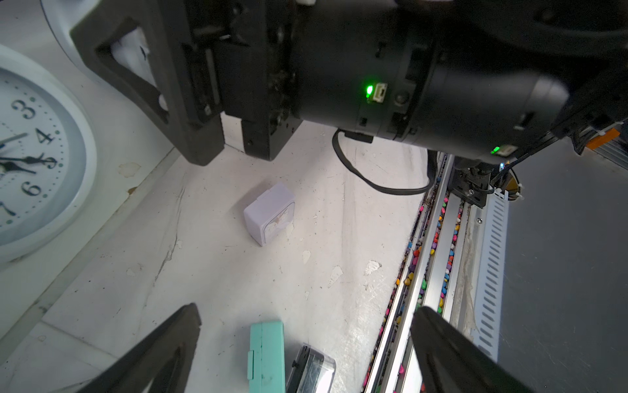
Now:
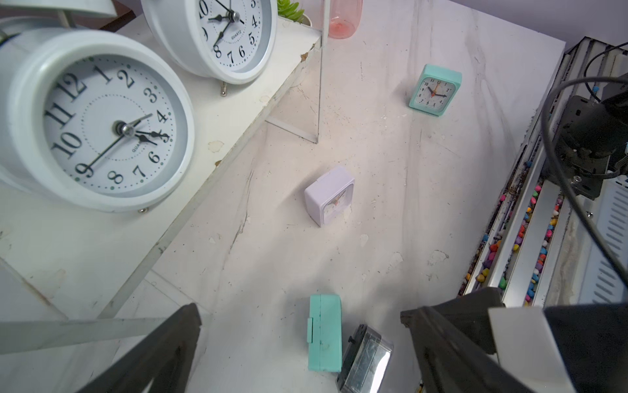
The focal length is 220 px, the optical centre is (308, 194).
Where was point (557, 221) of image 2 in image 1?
[460, 227]
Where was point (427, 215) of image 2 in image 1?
[363, 227]
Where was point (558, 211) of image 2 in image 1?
[460, 219]
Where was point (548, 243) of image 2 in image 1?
[454, 246]
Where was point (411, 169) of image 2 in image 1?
[348, 184]
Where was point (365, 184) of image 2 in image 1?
[306, 200]
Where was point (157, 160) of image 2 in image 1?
[37, 192]
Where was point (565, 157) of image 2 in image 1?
[462, 174]
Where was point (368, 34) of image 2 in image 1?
hidden
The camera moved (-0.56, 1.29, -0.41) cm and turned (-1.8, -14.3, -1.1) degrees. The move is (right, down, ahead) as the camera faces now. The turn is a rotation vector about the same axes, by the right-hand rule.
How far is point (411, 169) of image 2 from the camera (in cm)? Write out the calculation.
In image 1: (348, 184)
Lens distortion: small
Corrected for the turn = (348, 184) rotated by (1.8, 14.3, 1.1) degrees = (409, 177)
Disparity in y = 177 - 169 = 8 px, too small to triangulate
Depth by eye ≈ 35.1 cm
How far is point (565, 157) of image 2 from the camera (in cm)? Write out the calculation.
In image 1: (462, 174)
Lens distortion: small
Corrected for the turn = (462, 174) rotated by (1.8, 14.3, 1.1) degrees = (565, 165)
Disparity in y = 165 - 157 = 8 px, too small to triangulate
Depth by eye ≈ 35.5 cm
